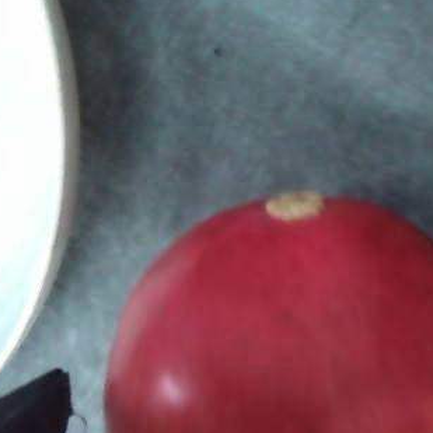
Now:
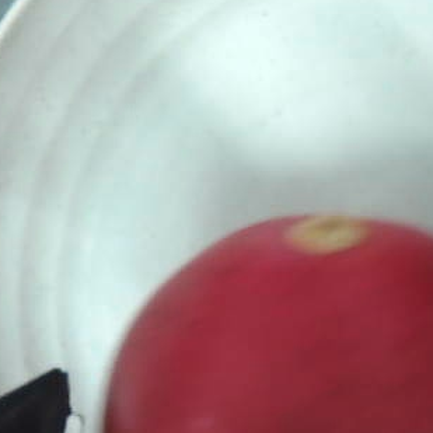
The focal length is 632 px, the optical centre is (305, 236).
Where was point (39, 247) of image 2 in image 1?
out of view
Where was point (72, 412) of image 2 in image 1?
on the gripper
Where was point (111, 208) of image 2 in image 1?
out of view
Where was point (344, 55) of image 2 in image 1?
out of view
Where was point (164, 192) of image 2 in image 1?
out of view
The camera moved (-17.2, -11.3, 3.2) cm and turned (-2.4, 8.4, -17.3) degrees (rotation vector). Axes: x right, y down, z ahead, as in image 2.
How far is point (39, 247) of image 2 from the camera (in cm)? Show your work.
Same point in image 1: out of view, so can't triangulate
Depth ≈ 14.1 cm
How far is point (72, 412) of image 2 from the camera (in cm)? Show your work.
Same point in image 1: it moves with the camera, so can't triangulate
Depth ≈ 11.0 cm
